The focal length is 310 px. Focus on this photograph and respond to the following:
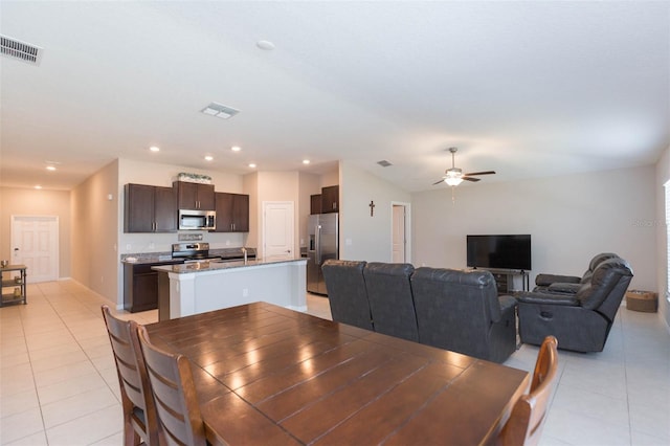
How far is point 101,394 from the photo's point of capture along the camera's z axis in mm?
2777

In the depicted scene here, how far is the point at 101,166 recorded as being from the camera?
6.64 meters

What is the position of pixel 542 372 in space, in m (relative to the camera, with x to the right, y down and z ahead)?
(0.67, 0.48, 1.01)

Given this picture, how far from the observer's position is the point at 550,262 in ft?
21.1

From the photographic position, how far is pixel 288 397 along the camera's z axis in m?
1.16

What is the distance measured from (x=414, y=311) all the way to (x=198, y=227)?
519cm

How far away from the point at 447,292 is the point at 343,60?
2258 mm

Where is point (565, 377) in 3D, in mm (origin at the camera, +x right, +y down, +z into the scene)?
(2180, 1459, 2971)

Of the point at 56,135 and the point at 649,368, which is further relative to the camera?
the point at 56,135

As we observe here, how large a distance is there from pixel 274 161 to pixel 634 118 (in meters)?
5.36

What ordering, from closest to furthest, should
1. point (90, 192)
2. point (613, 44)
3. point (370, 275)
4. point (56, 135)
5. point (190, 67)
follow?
point (613, 44), point (190, 67), point (370, 275), point (56, 135), point (90, 192)

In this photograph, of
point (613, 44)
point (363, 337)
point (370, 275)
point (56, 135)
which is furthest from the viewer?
point (56, 135)

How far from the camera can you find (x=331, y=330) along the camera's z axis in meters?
1.95

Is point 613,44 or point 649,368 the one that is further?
point 649,368

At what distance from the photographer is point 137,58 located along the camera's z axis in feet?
8.52

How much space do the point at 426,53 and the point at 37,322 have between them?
667cm

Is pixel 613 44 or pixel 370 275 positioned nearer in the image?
pixel 613 44

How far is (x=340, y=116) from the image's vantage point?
12.8 ft

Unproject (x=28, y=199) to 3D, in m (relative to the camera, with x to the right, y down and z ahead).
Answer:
(-8.86, -0.68, 9.10)

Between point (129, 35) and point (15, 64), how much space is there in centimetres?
123

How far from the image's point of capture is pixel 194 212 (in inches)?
262

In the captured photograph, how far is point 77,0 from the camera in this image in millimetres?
1961

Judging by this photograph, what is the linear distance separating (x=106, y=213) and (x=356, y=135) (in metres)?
5.50
